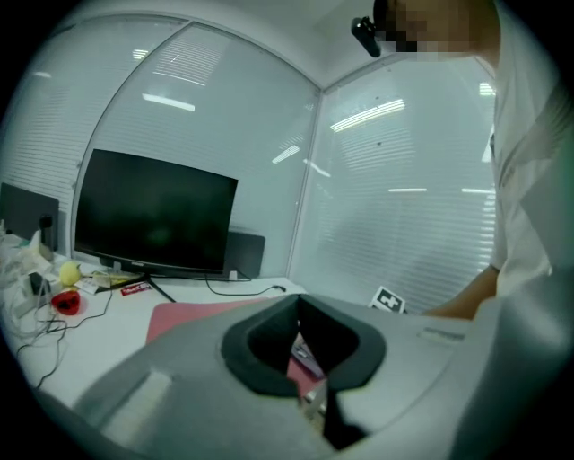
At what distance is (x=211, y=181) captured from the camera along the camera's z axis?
453 mm

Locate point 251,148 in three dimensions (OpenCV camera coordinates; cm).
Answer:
(-24.0, -46.7, 70.0)

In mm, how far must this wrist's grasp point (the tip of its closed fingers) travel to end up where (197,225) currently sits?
491

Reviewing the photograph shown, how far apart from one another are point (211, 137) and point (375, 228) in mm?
928

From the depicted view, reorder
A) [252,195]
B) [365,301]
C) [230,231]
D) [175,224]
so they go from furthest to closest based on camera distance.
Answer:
[252,195] > [230,231] > [365,301] > [175,224]

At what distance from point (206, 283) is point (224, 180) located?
1.627ft

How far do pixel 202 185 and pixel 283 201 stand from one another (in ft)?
1.69

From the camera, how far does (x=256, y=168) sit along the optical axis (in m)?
0.73

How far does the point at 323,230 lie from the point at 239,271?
53.0 cm

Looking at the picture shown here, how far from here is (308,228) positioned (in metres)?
0.88

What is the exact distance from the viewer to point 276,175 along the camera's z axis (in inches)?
32.16

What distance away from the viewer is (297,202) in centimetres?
93.1

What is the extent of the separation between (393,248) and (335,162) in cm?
59.6

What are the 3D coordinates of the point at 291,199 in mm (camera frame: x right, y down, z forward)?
(-13, -198, 900)

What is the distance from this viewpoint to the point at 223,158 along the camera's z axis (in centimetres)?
62.3

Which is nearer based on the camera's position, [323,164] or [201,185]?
[201,185]

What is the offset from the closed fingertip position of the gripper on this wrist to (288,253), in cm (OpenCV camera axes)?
(-4.0, 11.9, 82.7)

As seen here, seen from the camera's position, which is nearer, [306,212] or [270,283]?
[270,283]

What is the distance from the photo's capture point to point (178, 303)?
1.202ft

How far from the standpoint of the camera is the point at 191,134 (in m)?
0.50

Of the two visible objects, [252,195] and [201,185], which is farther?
[252,195]

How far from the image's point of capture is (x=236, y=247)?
67.3 cm

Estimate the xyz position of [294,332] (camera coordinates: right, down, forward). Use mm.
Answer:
(1, 84, 94)

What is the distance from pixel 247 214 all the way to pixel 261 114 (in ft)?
2.12

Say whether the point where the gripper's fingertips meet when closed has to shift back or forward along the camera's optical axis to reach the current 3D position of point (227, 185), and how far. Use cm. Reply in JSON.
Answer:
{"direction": "forward", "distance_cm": 37.9}

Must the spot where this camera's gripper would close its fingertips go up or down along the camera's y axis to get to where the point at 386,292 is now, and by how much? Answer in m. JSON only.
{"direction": "down", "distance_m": 0.078}

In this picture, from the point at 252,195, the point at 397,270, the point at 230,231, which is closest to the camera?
the point at 397,270
